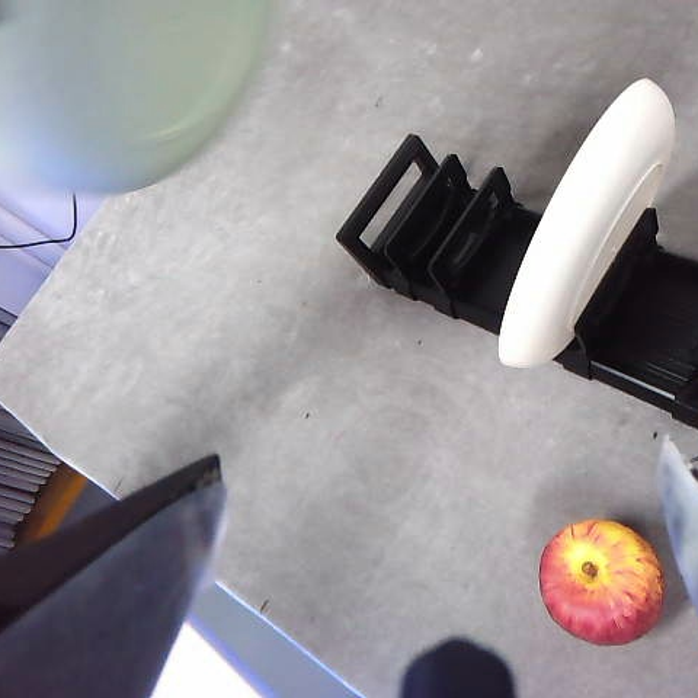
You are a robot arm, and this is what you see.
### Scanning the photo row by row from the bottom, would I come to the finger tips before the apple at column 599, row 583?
No.

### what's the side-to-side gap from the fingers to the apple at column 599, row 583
Close to 0.09 m right.

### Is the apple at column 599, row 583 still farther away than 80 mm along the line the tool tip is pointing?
yes

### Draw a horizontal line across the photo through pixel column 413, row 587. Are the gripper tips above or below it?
The gripper tips appear above pixel column 413, row 587 in the photo.

